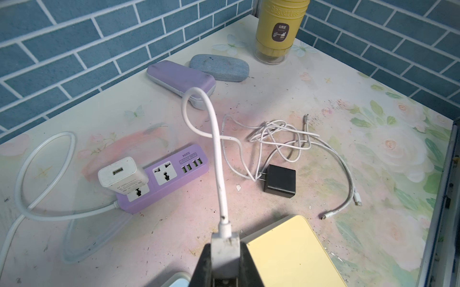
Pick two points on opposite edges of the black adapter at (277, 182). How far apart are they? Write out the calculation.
True size ≈ 4.9 cm
Edges: (275, 194), (281, 167)
Apparent size = √((281 - 275)² + (194 - 167)²) = 28 px
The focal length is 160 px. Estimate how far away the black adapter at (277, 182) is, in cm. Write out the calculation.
Depth = focal length × true size / apparent size = 160 × 4.9 / 28 = 28.0 cm
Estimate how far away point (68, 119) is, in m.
0.349
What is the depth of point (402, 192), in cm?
32.5
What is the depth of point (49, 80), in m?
0.319
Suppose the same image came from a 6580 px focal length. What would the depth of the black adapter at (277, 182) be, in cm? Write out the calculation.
Depth = focal length × true size / apparent size = 6580 × 4.9 / 28 = 1151.5 cm
